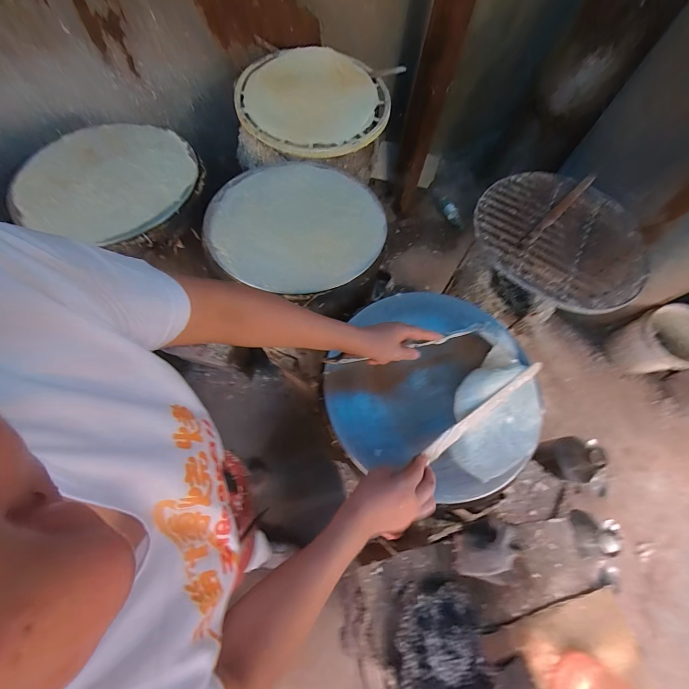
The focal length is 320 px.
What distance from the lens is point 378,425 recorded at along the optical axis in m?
0.53

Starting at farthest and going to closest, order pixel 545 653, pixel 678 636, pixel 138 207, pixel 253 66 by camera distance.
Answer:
pixel 678 636 → pixel 253 66 → pixel 138 207 → pixel 545 653

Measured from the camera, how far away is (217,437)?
1.136 feet

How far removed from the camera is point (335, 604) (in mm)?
1043

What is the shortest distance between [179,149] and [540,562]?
45.02 inches

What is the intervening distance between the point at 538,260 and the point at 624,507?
1.24 meters

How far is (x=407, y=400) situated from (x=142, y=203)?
70.2 cm

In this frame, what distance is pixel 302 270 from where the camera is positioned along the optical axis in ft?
2.06

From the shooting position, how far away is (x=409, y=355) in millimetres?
506

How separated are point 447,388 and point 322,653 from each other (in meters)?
1.08

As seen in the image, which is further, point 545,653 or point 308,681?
point 308,681

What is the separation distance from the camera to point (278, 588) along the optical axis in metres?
0.35

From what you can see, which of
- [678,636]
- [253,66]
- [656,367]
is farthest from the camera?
[656,367]

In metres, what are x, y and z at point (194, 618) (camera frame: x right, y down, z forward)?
(-0.115, 0.209, 0.243)

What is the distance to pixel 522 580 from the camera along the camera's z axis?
0.55 m

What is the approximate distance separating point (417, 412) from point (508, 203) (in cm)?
57.1

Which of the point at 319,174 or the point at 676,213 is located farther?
the point at 676,213

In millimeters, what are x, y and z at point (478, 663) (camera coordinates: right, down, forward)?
(201, 479, 476)

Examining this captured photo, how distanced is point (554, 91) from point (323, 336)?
174.2cm

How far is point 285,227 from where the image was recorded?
0.68 m

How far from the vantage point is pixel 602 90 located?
1326 mm

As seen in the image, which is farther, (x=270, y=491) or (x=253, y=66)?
(x=270, y=491)

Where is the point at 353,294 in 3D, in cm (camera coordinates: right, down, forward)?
(1.8, -10.1, 63.8)
